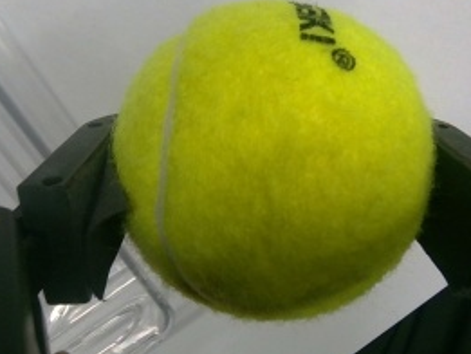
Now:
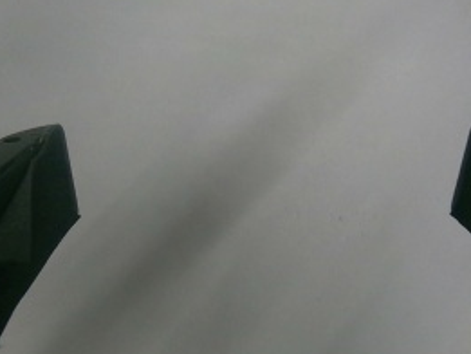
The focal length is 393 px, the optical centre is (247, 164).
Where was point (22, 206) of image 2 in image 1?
on the gripper
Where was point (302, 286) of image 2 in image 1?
hidden
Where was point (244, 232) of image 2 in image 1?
hidden
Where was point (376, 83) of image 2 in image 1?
out of view
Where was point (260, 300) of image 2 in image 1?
hidden
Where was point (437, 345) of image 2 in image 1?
out of view
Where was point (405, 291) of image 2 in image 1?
hidden
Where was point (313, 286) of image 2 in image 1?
hidden
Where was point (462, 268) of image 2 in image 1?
out of view
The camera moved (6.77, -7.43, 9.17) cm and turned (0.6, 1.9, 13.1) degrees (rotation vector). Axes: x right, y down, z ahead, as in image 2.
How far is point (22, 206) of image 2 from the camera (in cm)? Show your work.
Same point in image 1: it moves with the camera, so can't triangulate
Estimated depth ≈ 7.0 cm
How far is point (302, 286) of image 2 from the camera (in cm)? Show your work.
Same point in image 1: hidden, so can't triangulate
Estimated depth ≈ 15.9 cm
